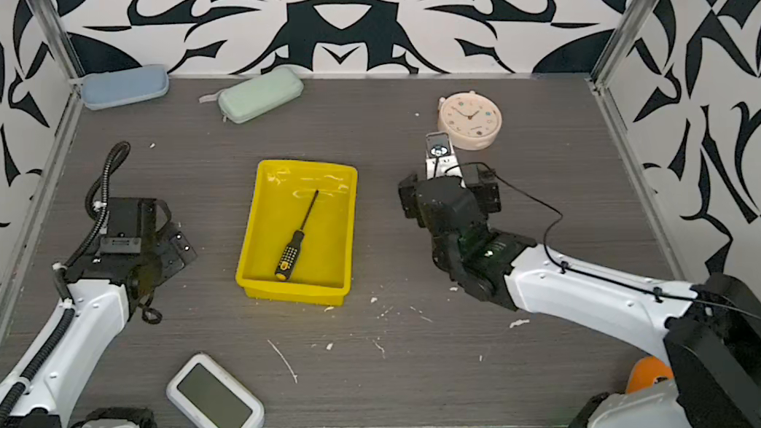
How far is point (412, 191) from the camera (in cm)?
79.3
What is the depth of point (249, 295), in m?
0.900
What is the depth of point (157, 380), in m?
0.797
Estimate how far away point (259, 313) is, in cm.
90.2
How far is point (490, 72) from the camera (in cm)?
127.5
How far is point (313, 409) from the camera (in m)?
0.811
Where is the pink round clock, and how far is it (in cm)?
(468, 120), 112.4 cm
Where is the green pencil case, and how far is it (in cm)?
(245, 101), 116.7 cm
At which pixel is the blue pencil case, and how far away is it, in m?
(104, 90), 1.188 m
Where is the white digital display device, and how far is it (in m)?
(206, 399), 0.772 m
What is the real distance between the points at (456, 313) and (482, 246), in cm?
28.0
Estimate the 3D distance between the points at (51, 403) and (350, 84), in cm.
90.6
